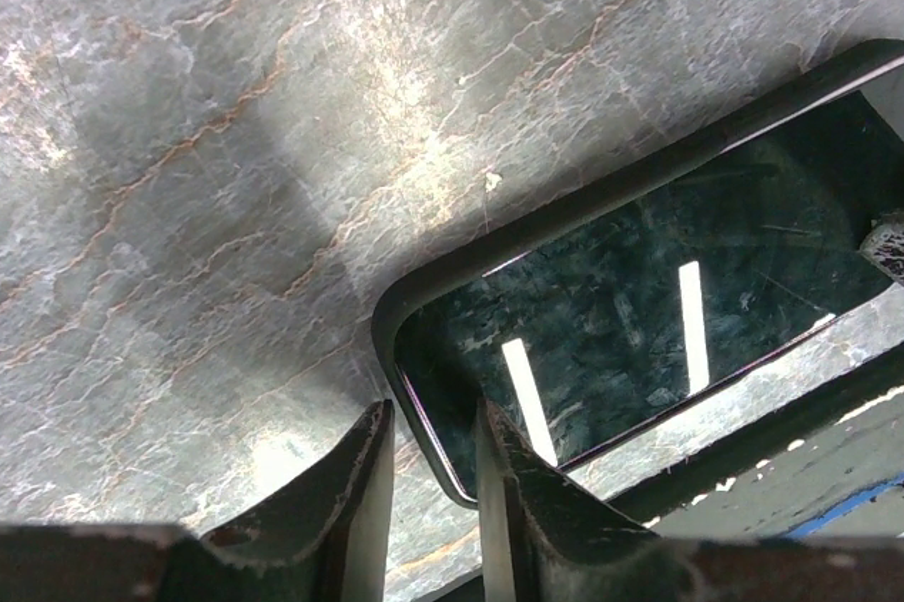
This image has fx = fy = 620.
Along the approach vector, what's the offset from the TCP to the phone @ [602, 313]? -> About 1.8 cm, forward only.
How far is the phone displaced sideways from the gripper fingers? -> For the phone: 4.1 cm to the right.
